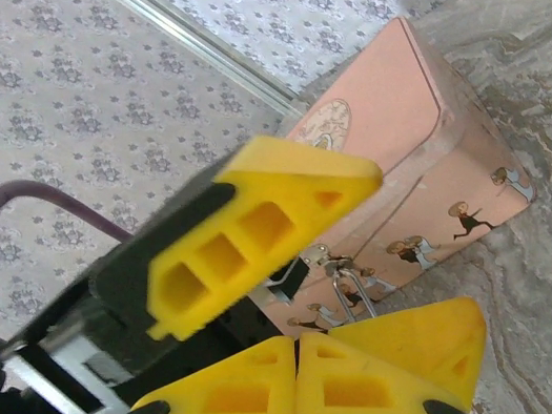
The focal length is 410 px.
Q1. Estimate how far point (5, 159) lies from point (335, 286) in the physical scene. I need it in m.
A1. They're about 0.561 m apart.

Q2. Compute the depth of point (335, 286) in camera coordinates. I need it in m.
A2. Close to 0.284 m.

Q3. Need depth of point (529, 263) from the camera. I need it in m.
A3. About 0.224 m.

